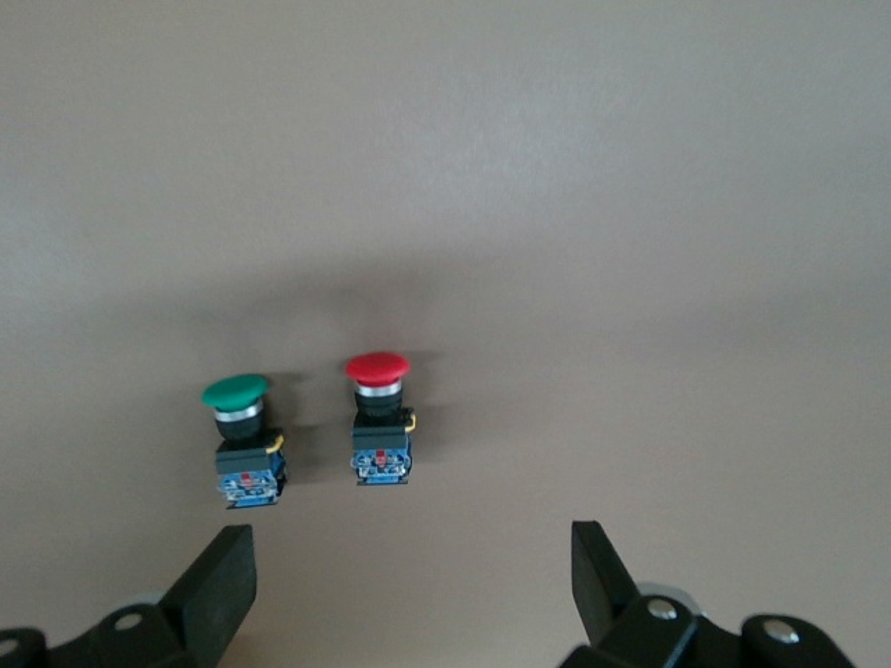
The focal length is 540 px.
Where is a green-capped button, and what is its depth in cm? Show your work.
Position in the image: (230, 395)
Endpoints: (202, 400), (266, 387)
Apparent span = sqrt((266 - 202)^2 + (400 - 387)^2) = 65 px
Real span: about 3.7 cm
Depth = focal length * real span / apparent span = 540 * 3.7 / 65 = 30.7 cm
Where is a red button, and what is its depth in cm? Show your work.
Position in the image: (376, 369)
Endpoints: (347, 369), (409, 369)
Apparent span = 409 - 347 = 62 px
Real span: about 3.8 cm
Depth = focal length * real span / apparent span = 540 * 3.8 / 62 = 33.1 cm
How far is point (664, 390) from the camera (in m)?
0.361
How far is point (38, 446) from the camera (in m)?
0.352
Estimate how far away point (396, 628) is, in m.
0.397
